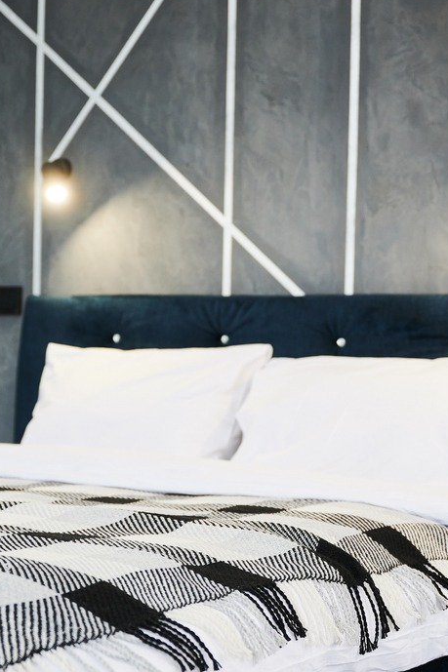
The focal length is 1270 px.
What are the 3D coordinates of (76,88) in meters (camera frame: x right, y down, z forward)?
(-0.46, -0.78, 4.09)

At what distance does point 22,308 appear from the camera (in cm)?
412

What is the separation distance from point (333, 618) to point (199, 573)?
0.22 metres

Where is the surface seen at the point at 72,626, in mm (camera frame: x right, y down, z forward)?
(-174, 334, 1447)

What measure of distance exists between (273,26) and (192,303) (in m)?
0.84

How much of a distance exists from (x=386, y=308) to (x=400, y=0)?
871 millimetres

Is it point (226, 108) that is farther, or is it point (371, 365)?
point (226, 108)

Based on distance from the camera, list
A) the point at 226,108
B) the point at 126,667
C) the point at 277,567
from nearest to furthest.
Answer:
the point at 126,667
the point at 277,567
the point at 226,108

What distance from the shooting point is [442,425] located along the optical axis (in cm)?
293

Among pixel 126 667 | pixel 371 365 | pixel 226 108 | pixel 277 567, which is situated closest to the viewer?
pixel 126 667

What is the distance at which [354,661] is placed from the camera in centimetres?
185

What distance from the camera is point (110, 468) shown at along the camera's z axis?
106 inches

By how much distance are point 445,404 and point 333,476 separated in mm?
515

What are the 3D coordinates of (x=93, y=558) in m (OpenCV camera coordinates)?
(-0.18, 0.30, 1.71)

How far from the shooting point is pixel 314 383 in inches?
124

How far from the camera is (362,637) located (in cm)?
183

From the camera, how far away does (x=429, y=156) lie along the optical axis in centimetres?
349

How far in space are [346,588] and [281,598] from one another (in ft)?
0.56

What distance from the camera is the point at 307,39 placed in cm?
369

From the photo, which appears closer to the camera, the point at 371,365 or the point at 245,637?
the point at 245,637

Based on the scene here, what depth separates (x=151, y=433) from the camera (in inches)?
130

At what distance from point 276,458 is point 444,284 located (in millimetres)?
757
